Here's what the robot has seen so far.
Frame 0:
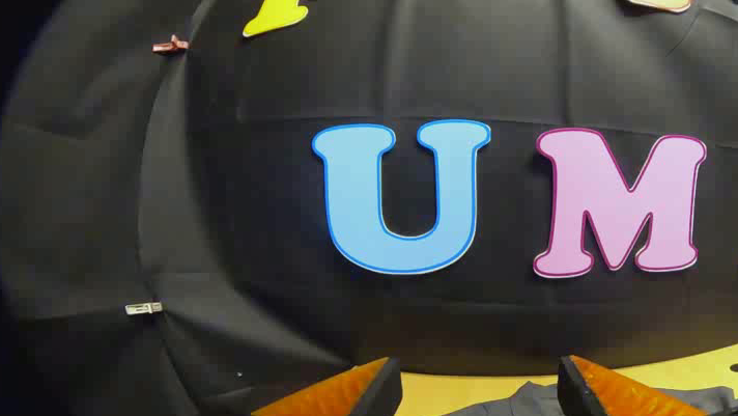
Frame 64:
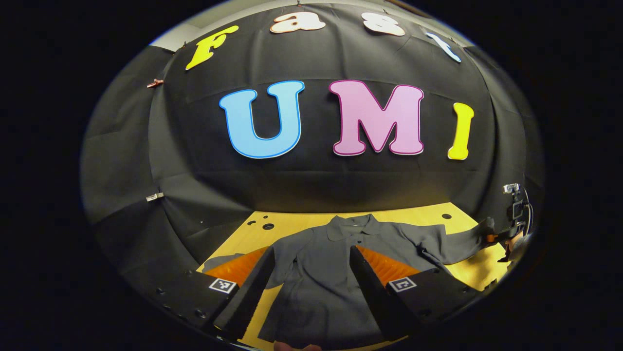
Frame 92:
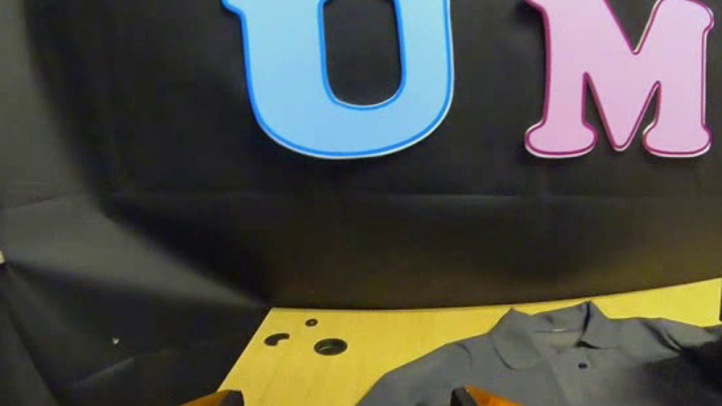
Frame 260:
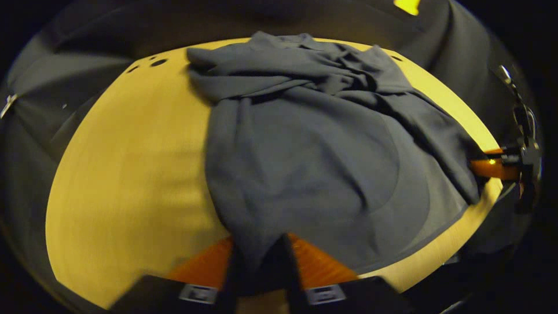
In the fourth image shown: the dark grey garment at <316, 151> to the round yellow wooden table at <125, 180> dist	0.221 m
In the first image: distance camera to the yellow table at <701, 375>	0.352 m
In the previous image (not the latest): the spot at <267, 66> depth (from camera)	0.557 m
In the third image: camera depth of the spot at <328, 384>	0.552 m
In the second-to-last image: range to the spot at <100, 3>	0.516 m
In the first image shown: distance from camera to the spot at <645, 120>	0.434 m
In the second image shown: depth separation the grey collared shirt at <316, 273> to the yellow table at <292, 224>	0.300 m
